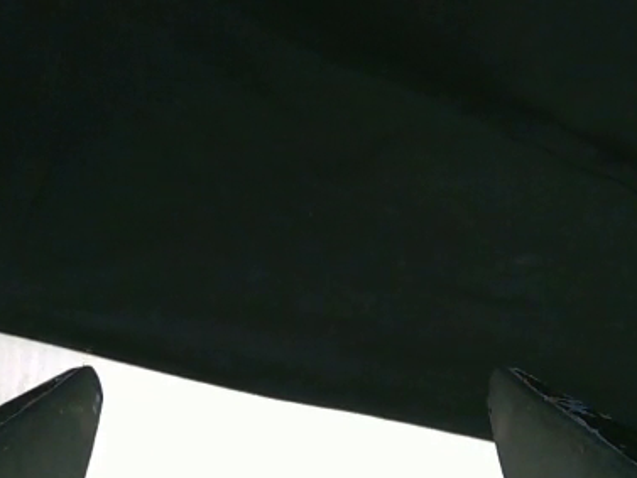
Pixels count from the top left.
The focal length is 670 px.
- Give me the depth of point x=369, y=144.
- The distance between the camera and point x=369, y=144 comes out to 21.7 centimetres.
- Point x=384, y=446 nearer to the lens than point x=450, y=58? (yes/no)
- no
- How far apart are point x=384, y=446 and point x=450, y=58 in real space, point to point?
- The 3D distance between point x=384, y=446 and point x=450, y=58 comes to 15.2 centimetres.
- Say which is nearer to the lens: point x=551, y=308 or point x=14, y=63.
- Comparing how far point x=551, y=308 and point x=14, y=63 are from the camera, the nearer is point x=14, y=63.
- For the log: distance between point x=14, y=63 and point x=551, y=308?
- The distance separating point x=14, y=63 and point x=551, y=308 is roughly 19.8 centimetres.
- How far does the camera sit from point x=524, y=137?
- The distance from the camera to point x=524, y=137 is 22.0 centimetres.
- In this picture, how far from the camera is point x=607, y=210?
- The distance between the camera and point x=607, y=210 comes out to 23.2 centimetres.
